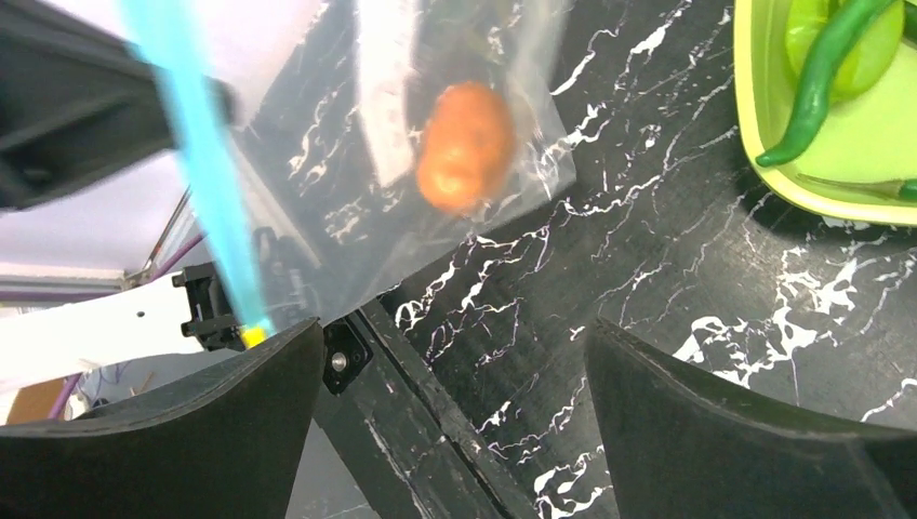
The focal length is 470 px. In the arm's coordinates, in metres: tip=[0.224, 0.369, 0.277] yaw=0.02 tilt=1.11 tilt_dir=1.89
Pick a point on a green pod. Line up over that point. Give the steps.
Green pod: at (827, 87)
Spot straight below the gripper: (623, 329)
Offset right in the picture ≈ 0.134 m
Offset up in the picture ≈ 0.130 m
Picture right, in the arm's axes = (cos(yaw), sin(yaw)) = (cos(0.02), sin(0.02)) = (1.000, 0.020)
Picture up, in the arm's axes = (-sin(yaw), cos(yaw)) = (-0.020, 1.000)
Move = offset right × picture right + offset up × picture up = 0.134 × (1.000, 0.020) + 0.130 × (-0.020, 1.000) = (0.131, 0.133) m
Goal = tip + move = (0.224, 0.369) + (0.131, 0.133) = (0.355, 0.502) m
Distance to move = √(0.131² + 0.133²) = 0.187 m
Already lined up (within 0.02 m)? 0.187 ≥ 0.02, so no
